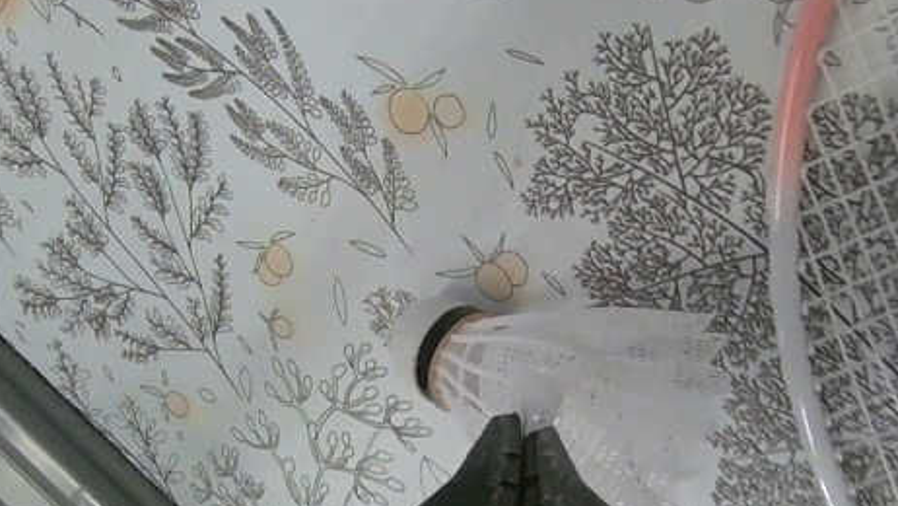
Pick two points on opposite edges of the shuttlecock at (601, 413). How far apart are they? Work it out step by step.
Physical size ≈ 7.6 cm
Edges: (436, 403), (713, 421)
Size in pixels = √((713 − 436)² + (421 − 403)²) = 278 px
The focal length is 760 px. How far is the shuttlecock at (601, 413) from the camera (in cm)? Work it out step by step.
Distance = focal length × physical size / size in pixels = 760 × 7.6 / 278 = 20.8 cm
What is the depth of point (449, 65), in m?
0.182
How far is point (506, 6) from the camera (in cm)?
17.4
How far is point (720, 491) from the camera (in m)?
0.198
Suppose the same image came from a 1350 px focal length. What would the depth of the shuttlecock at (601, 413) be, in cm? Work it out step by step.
Distance = focal length × physical size / size in pixels = 1350 × 7.6 / 278 = 36.9 cm
